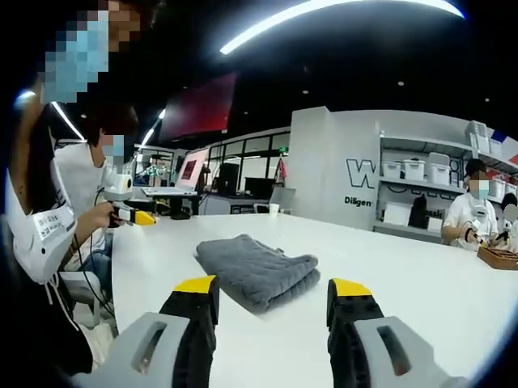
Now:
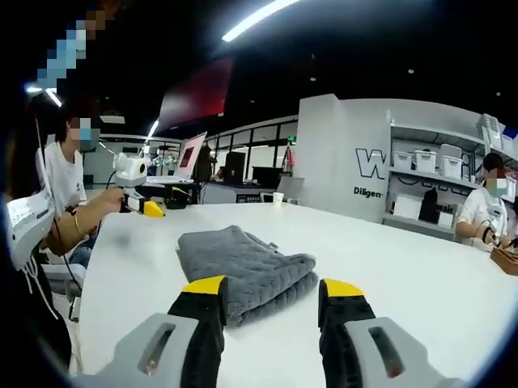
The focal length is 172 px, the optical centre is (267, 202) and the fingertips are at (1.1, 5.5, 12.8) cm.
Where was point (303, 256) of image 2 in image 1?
[307, 256]
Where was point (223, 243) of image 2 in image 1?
[237, 249]
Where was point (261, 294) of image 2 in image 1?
[281, 284]
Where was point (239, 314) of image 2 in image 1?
[267, 300]
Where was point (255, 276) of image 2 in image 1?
[271, 273]
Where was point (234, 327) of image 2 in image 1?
[261, 312]
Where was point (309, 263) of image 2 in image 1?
[313, 262]
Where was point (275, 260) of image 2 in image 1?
[284, 261]
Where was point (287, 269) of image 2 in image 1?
[297, 266]
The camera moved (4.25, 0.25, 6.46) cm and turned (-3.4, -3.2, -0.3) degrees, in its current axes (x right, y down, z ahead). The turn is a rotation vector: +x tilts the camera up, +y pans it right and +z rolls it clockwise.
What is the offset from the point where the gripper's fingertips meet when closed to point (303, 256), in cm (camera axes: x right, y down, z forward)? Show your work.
In image 1: (307, 256)
Lens distortion: too large to triangulate
Depth by eye ≈ 26.6 cm
Right of the camera ≈ 5.7 cm
Down from the camera ≈ 8.8 cm
From the fingertips = (right, down, depth) - fingertips = (5.7, 8.8, 26.6) - (1.1, 5.5, 12.8) = (4.6, 3.3, 13.8) cm
If I closed now, would that point be between the fingertips? no
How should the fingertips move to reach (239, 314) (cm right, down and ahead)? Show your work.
In image 1: (267, 300)
Lens distortion: too large to triangulate
Depth by eye ≈ 16.4 cm
Right of the camera ≈ -3.3 cm
Down from the camera ≈ 12.8 cm
From the fingertips = (right, down, depth) - fingertips = (-3.3, 12.8, 16.4) - (1.1, 5.5, 12.8) = (-4.4, 7.3, 3.6) cm
If I closed now, would that point be between the fingertips? no
